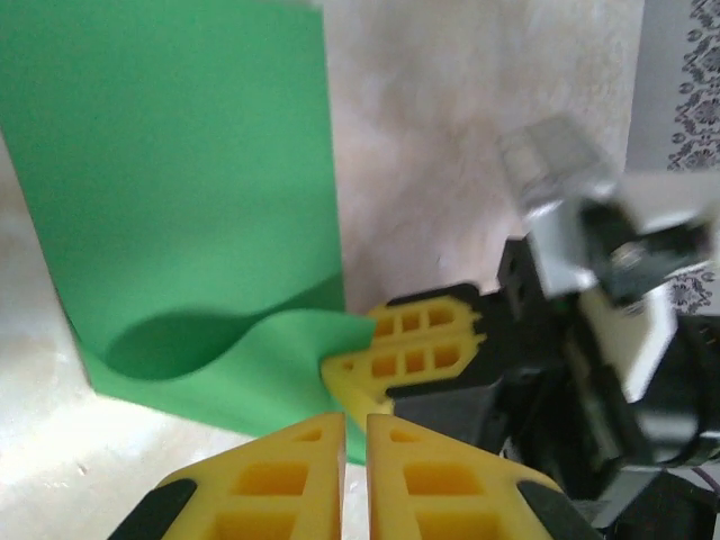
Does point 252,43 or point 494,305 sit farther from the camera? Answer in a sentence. It would be point 494,305.
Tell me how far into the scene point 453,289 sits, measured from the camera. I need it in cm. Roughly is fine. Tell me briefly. 18 cm or so.
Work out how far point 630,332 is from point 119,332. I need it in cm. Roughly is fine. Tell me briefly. approx 15 cm
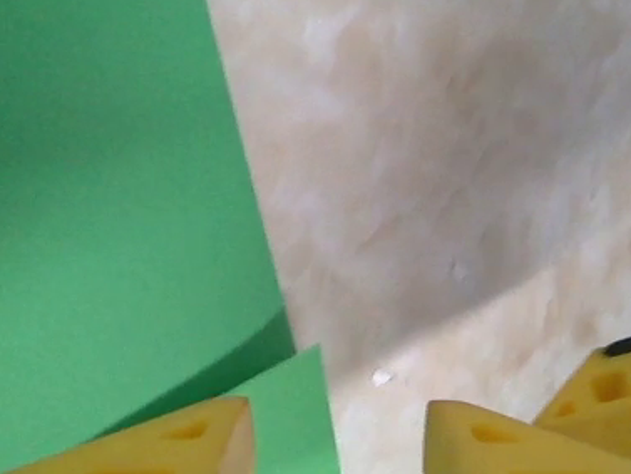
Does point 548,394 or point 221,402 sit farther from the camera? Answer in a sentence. It would be point 548,394.
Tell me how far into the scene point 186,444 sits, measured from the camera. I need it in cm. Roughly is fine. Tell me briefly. 8 cm or so.
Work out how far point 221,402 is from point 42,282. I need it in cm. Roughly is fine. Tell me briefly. approx 6 cm
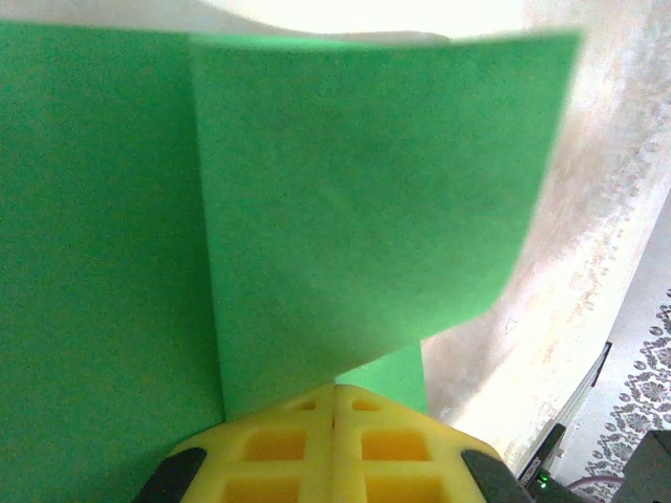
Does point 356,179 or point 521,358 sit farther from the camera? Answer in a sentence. It would be point 521,358.
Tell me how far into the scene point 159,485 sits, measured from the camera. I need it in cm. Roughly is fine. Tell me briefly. 5 cm or so.
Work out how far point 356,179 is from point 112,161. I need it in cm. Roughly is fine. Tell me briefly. approx 4 cm
